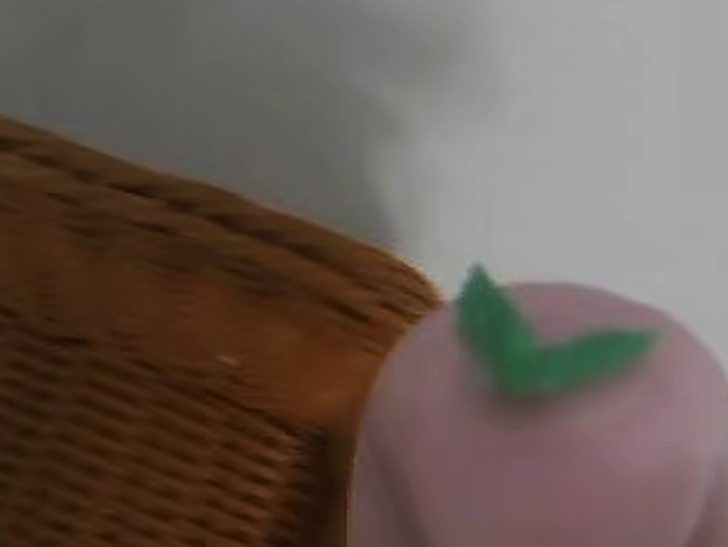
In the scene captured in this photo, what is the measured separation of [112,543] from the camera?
1.089 ft

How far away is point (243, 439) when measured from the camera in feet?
1.11

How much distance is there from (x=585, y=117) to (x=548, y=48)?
0.02m

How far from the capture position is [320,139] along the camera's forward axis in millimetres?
365

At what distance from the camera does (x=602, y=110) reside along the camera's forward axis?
362 millimetres

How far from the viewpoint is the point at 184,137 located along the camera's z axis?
14.48 inches

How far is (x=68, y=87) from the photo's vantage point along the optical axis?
37.4 cm

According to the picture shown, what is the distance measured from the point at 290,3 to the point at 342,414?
0.12 metres

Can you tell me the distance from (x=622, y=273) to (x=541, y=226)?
0.087 ft

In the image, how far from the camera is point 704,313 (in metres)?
0.34

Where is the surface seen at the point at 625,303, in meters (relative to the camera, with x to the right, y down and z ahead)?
(0.071, 0.008, 0.343)

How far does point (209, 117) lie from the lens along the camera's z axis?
36.9 centimetres

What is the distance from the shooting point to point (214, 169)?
0.36m

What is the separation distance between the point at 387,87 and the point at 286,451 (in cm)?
10.8

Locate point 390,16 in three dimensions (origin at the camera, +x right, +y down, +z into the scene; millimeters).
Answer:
(8, -76, 375)

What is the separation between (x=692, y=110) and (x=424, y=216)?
8.4 cm

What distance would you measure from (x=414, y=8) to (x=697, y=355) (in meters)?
0.13

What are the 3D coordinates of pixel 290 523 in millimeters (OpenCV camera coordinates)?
(-18, 64, 332)
